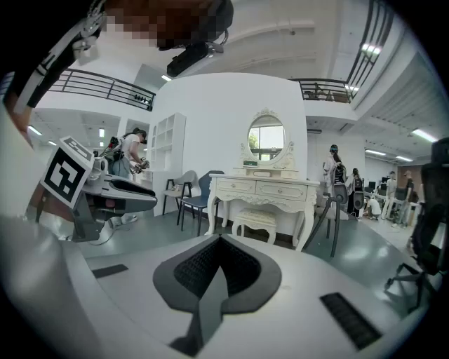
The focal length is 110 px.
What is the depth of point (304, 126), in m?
0.79
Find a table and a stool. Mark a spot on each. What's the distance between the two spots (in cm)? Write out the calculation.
Table: pixel (264, 190), depth: about 70.5 cm
Stool: pixel (256, 221), depth: about 72.0 cm
Offset across the image: about 23.1 cm
Depth offset = 72.0 - 70.5 = 1.5 cm
Straight-line distance = sqrt(offset across the image^2 + depth offset^2) = sqrt(23.1^2 + 1.5^2) = 23.1 cm
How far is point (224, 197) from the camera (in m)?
0.87
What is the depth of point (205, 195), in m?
1.32
